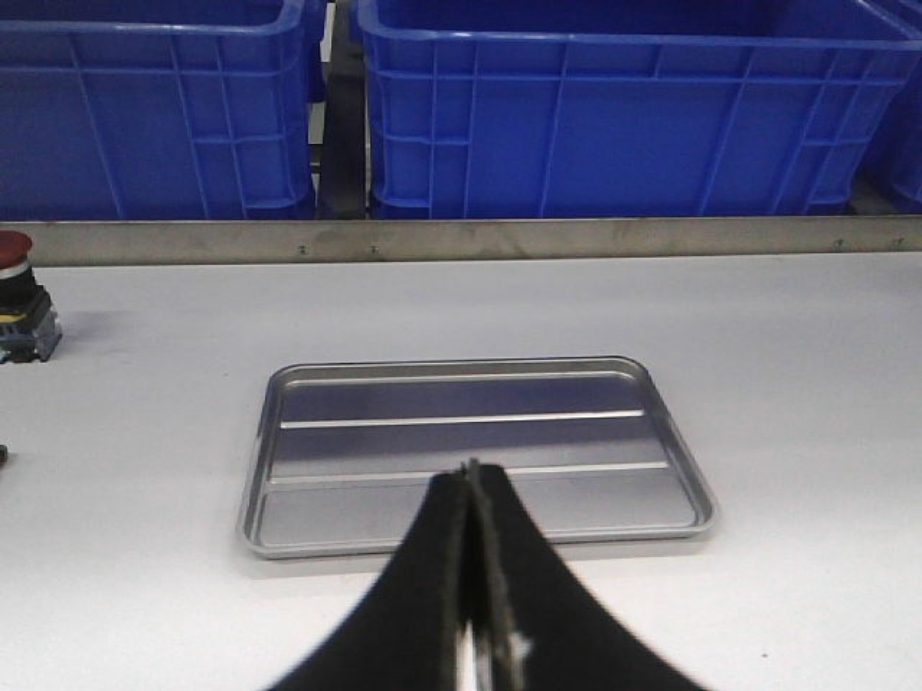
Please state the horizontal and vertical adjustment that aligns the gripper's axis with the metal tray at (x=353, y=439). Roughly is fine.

6 cm left / 13 cm down

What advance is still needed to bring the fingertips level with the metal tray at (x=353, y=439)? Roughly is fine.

26 cm

